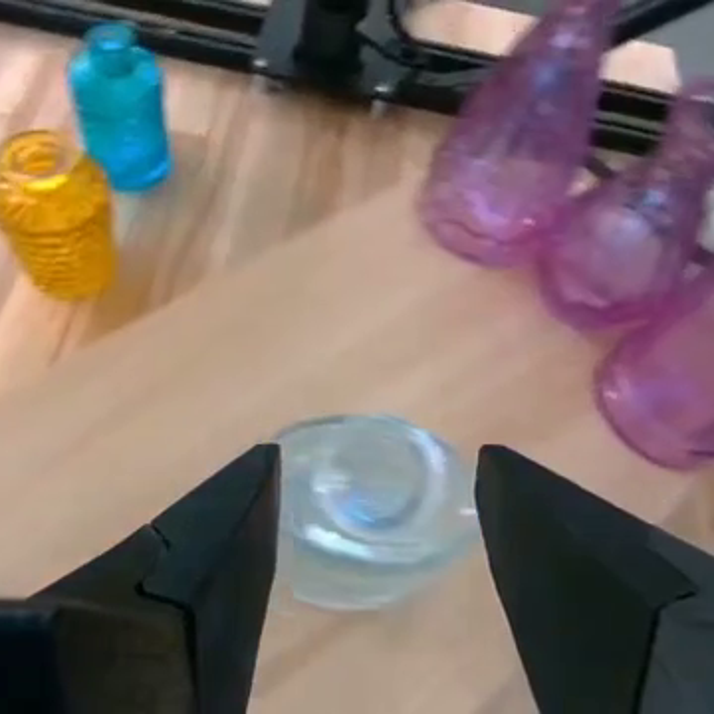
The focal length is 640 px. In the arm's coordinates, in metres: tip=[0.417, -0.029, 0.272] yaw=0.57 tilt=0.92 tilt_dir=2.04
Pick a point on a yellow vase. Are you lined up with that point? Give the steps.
Yellow vase: pixel (50, 201)
Going straight down, the gripper lands at: (311, 623)
Error right in the image ≈ -0.150 m
Error up in the image ≈ 0.233 m
Image right, in the arm's axes = (cos(yaw), sin(yaw)) = (cos(0.57), sin(0.57)) = (0.842, 0.540)
Image up, in the arm's axes = (-sin(yaw), cos(yaw)) = (-0.540, 0.842)
Move = error right × image right + error up × image up = -0.150 × (0.842, 0.540) + 0.233 × (-0.540, 0.842) = (-0.252, 0.115) m
Target = tip + move = (0.417, -0.029) + (-0.252, 0.115) = (0.165, 0.086) m
Length of the move = √((-0.252)² + 0.115²) = 0.277 m
Lined up (within 0.02 m)? 0.277 ≥ 0.02, so no
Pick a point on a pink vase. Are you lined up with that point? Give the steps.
Pink vase: pixel (512, 151)
Going straight down, the gripper lands at: (311, 623)
Error right in the image ≈ 0.077 m
Error up in the image ≈ 0.182 m
Image right, in the arm's axes = (cos(yaw), sin(yaw)) = (cos(0.57), sin(0.57)) = (0.842, 0.540)
Image up, in the arm's axes = (-sin(yaw), cos(yaw)) = (-0.540, 0.842)
Move = error right × image right + error up × image up = 0.077 × (0.842, 0.540) + 0.182 × (-0.540, 0.842) = (-0.033, 0.195) m
Target = tip + move = (0.417, -0.029) + (-0.033, 0.195) = (0.384, 0.166) m
Length of the move = √((-0.033)² + 0.195²) = 0.198 m
Lined up (within 0.02 m)? 0.198 ≥ 0.02, so no
